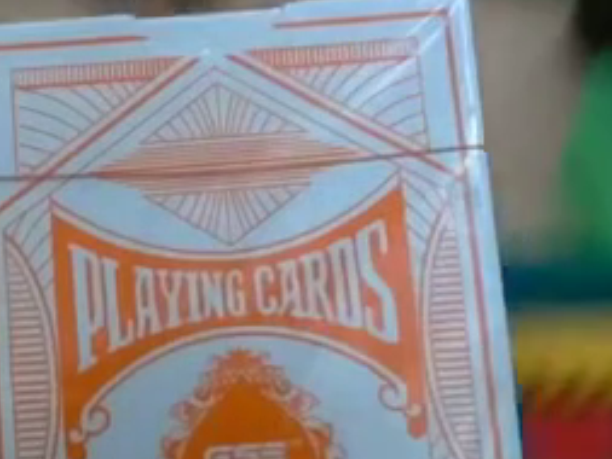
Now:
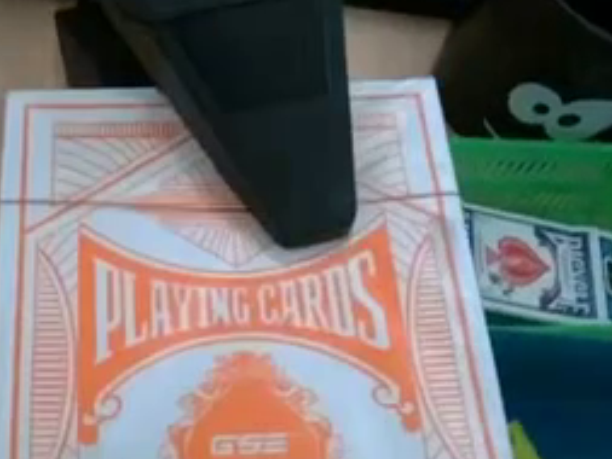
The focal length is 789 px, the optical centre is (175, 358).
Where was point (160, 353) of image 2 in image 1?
moved
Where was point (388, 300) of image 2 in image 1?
moved
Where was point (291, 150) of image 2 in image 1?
moved
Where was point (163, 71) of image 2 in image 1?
moved
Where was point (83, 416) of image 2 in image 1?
moved
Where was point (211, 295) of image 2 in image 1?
moved
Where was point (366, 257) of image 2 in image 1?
moved
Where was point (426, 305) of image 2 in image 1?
moved
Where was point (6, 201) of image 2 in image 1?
moved
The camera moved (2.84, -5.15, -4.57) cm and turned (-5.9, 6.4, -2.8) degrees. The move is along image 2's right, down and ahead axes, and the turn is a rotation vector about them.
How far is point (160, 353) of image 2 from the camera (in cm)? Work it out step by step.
Same point in image 1: it moved, so can't triangulate
Estimated depth ≈ 10.4 cm
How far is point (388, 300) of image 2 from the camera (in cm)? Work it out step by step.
Same point in image 1: it moved, so can't triangulate
Estimated depth ≈ 10.7 cm
